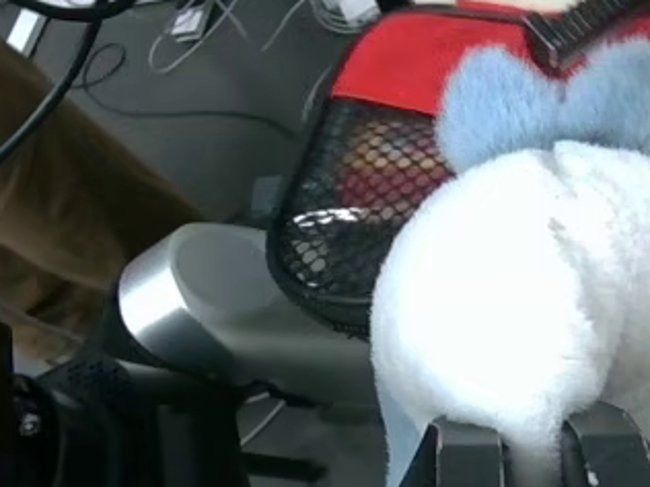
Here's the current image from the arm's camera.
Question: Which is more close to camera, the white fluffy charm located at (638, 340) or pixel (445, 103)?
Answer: white fluffy charm located at (638, 340)

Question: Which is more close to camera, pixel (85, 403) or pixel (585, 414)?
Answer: pixel (585, 414)

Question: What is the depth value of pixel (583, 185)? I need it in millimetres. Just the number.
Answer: 98

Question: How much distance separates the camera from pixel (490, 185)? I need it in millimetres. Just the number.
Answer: 100

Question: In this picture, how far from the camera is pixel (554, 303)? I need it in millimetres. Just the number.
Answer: 87

